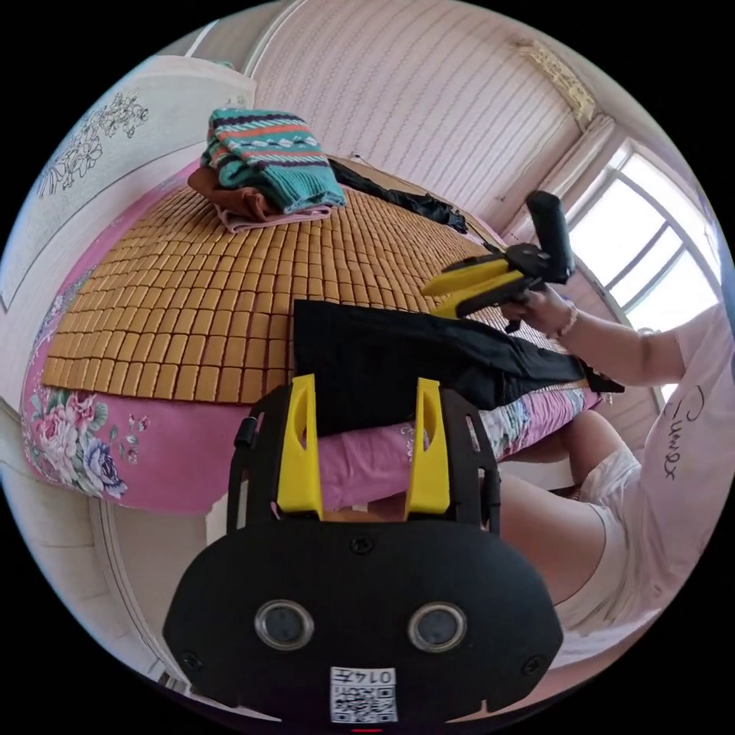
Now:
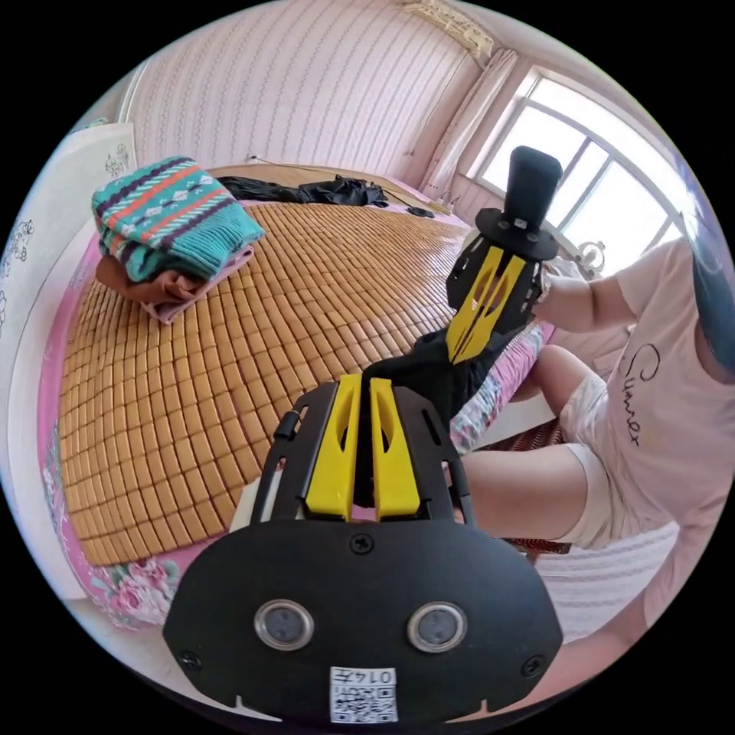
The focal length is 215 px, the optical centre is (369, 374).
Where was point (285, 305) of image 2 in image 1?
[340, 257]
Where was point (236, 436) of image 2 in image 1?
[239, 326]
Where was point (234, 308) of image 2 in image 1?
[294, 243]
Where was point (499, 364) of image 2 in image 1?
[535, 397]
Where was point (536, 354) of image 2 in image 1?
[573, 413]
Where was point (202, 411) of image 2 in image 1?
[223, 296]
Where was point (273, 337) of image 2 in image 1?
[318, 271]
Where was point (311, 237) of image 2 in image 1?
[386, 225]
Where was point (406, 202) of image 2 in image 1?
[483, 238]
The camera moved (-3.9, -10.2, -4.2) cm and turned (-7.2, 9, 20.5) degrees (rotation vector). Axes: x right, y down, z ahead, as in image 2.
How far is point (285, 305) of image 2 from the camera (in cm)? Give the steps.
Same point in image 1: (340, 257)
Lens distortion: too large to triangulate
Depth ≈ 38.3 cm
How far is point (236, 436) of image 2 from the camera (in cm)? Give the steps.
Same point in image 1: (239, 326)
Lens distortion: too large to triangulate
Depth ≈ 24.5 cm
